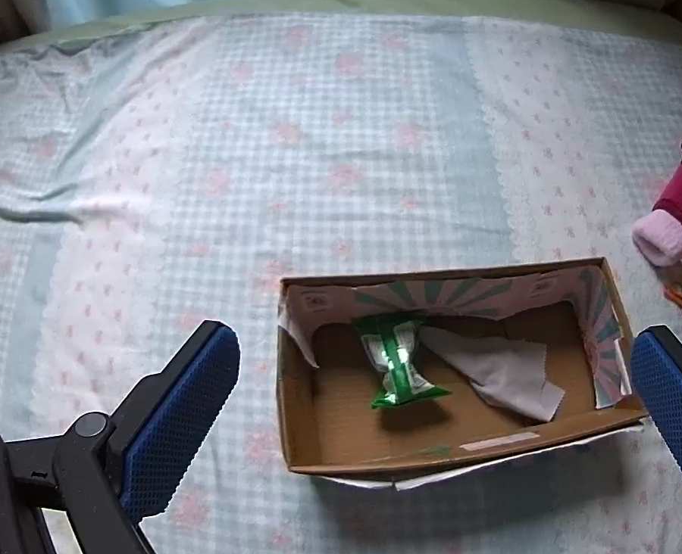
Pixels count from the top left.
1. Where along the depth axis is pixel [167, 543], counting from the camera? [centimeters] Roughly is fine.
42 centimeters
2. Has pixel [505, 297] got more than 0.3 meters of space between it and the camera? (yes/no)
Yes
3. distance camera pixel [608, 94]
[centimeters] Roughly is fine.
61 centimeters
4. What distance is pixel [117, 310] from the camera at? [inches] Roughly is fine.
21 inches
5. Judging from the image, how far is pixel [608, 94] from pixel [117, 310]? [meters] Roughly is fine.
0.77 meters
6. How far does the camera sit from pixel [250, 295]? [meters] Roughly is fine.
0.53 meters
